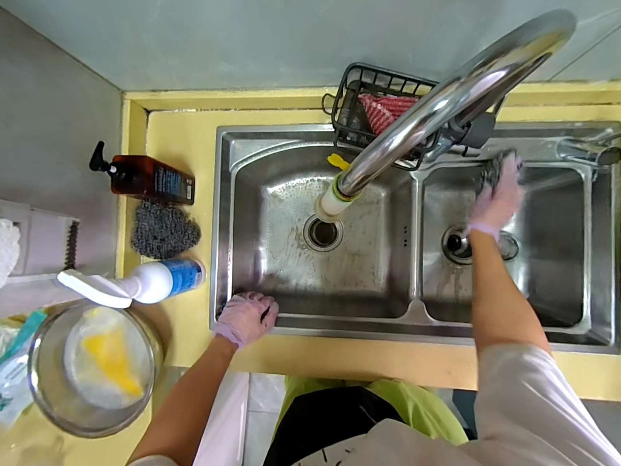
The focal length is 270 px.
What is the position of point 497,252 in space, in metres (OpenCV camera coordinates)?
(0.311, 0.033, 0.448)

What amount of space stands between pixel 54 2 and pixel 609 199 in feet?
2.97

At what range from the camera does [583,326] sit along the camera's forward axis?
51.5 cm

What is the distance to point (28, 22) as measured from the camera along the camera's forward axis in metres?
0.36

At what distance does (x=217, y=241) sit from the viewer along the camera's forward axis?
1.830 ft

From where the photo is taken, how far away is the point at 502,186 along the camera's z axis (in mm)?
483

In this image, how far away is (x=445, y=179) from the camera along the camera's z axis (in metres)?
0.69

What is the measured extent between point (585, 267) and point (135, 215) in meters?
0.88

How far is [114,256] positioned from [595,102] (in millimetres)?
950

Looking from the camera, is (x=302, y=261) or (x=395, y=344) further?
(x=302, y=261)

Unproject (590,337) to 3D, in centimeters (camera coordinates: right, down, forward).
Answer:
(52.4, 19.5, 50.4)

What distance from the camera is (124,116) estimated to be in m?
0.53

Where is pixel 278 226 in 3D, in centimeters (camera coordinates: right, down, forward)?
(-9.0, -1.7, 75.3)

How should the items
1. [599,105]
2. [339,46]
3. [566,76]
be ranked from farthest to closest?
[599,105] → [566,76] → [339,46]

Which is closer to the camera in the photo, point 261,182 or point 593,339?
point 593,339

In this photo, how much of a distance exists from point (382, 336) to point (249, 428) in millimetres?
983

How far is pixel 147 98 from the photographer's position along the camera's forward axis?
1.807ft

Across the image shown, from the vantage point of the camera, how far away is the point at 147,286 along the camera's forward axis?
16.57 inches

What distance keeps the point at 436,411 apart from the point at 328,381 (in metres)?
0.24

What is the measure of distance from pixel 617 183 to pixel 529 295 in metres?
0.28

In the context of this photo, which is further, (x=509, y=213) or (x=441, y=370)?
(x=441, y=370)

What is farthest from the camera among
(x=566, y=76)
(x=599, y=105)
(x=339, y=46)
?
(x=599, y=105)

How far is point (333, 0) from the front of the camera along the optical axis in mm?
324
